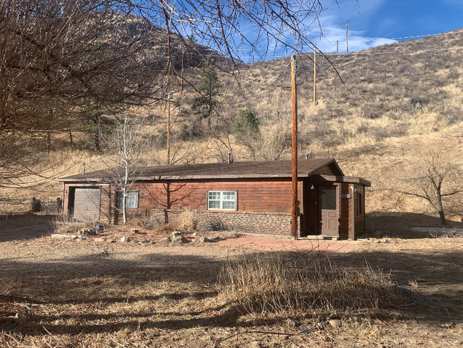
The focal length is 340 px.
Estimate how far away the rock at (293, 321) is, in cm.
426.6
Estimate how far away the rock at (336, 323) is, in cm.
423.8
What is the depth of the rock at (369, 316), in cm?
448.6
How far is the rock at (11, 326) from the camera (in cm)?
399.2
